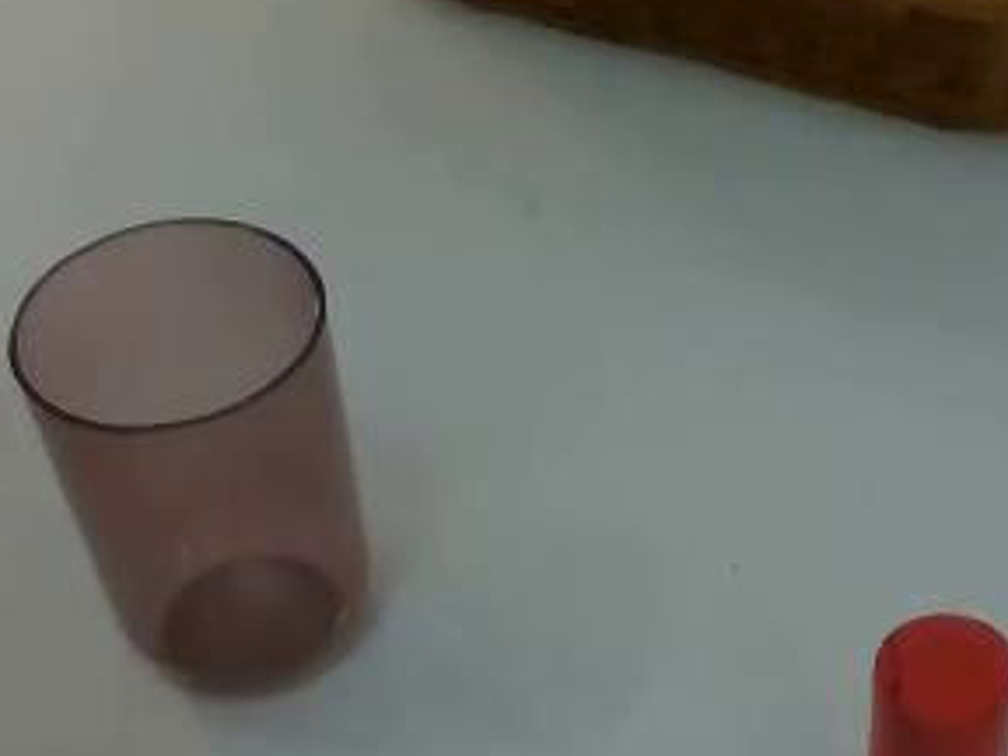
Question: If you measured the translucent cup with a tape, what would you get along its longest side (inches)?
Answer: 4.3 inches

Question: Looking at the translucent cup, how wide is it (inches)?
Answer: 2.5 inches

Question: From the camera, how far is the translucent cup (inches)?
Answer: 19.7 inches

